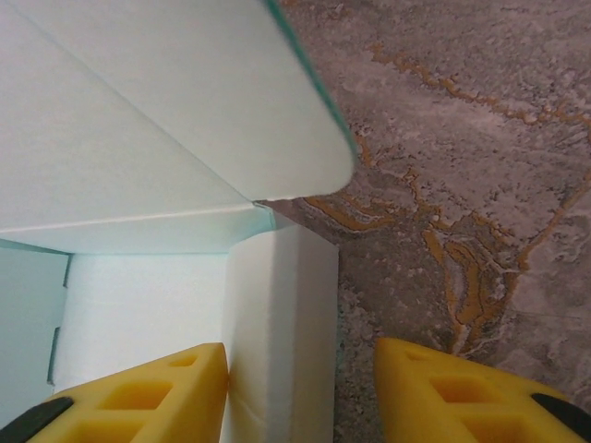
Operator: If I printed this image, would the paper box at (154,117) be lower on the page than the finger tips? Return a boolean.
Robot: False
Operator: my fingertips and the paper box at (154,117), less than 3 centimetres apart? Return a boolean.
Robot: False
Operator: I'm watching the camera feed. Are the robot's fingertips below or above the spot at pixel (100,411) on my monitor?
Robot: Above
